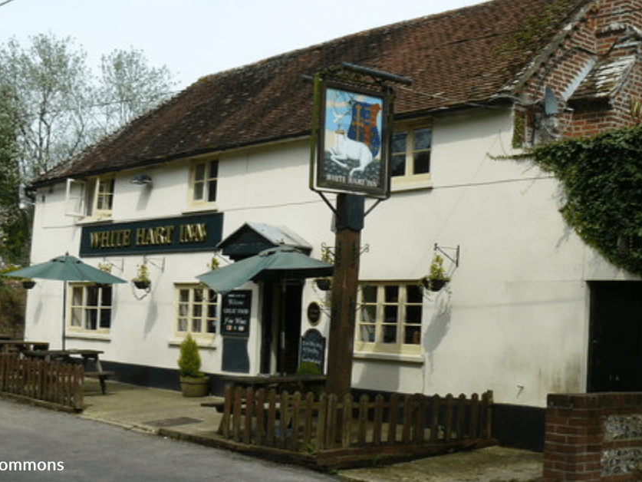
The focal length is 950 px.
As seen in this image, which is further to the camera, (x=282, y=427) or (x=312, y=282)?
(x=312, y=282)

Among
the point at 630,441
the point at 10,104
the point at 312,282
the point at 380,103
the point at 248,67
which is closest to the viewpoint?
the point at 630,441

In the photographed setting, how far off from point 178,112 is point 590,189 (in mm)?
13205

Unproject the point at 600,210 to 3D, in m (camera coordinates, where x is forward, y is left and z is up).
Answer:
(12.21, -3.61, 0.39)

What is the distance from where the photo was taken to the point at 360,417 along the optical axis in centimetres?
1118

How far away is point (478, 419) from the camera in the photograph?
12.9 metres

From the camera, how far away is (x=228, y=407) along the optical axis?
12360mm

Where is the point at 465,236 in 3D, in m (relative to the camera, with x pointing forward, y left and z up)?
(14.12, -2.15, 0.07)

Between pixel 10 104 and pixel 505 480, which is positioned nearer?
pixel 505 480

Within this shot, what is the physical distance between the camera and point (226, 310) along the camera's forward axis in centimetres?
1851

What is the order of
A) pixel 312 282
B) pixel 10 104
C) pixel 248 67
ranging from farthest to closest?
pixel 10 104, pixel 248 67, pixel 312 282

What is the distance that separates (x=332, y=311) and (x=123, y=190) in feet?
36.1

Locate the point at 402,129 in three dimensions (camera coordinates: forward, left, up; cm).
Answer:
(1552, -133, 182)

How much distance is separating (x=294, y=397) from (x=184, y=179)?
9682mm

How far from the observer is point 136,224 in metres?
21.2

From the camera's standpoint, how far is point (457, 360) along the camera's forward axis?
13972 millimetres

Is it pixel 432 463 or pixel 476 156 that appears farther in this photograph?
pixel 476 156

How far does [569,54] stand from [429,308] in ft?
15.1

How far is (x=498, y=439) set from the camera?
13.0m

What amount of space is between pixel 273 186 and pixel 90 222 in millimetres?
6734

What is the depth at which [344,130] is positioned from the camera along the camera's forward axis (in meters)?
11.9

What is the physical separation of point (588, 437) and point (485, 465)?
7.59 ft

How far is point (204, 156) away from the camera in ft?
63.8
